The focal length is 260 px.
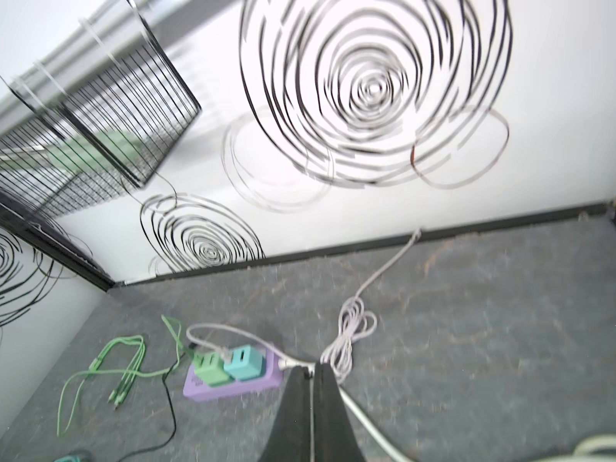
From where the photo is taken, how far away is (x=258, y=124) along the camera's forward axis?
399 millimetres

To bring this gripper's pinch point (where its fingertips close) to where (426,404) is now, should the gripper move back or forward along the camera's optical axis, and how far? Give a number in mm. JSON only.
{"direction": "forward", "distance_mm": 201}

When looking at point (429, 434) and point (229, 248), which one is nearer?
point (429, 434)

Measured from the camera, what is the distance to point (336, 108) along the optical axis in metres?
0.361

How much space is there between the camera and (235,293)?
54.3 cm

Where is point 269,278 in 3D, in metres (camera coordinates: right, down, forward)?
(-0.079, 0.092, 0.531)

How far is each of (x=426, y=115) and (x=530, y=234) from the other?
22.1 centimetres

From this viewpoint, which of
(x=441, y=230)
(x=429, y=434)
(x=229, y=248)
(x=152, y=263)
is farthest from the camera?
(x=152, y=263)

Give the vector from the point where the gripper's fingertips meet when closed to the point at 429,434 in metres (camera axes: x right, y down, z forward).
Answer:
(0.132, 0.156, 0.184)

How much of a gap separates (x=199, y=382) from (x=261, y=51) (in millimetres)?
453

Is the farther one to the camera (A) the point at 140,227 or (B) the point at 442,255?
(A) the point at 140,227

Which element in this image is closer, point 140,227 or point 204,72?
point 204,72

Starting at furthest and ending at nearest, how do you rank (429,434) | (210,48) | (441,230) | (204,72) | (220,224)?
(220,224) > (441,230) > (204,72) > (210,48) > (429,434)

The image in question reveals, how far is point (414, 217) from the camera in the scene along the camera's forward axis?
460 millimetres

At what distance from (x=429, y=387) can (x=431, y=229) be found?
0.247 metres

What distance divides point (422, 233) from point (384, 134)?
183 millimetres

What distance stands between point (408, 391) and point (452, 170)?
0.296m

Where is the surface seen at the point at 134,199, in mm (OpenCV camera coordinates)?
(-382, -66, 570)

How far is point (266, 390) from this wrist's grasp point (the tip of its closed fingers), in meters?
0.342

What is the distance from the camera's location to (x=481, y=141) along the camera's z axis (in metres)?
0.355

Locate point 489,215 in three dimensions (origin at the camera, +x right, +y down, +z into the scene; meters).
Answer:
(0.302, -0.024, 0.427)

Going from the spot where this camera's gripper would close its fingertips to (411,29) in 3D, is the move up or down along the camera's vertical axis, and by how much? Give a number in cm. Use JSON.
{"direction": "up", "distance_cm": 26.0}

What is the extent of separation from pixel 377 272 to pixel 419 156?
0.600 ft

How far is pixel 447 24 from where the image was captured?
27.7 centimetres

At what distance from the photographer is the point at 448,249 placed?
0.407 m

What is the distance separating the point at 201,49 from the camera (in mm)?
335

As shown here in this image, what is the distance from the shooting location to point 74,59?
12.77 inches
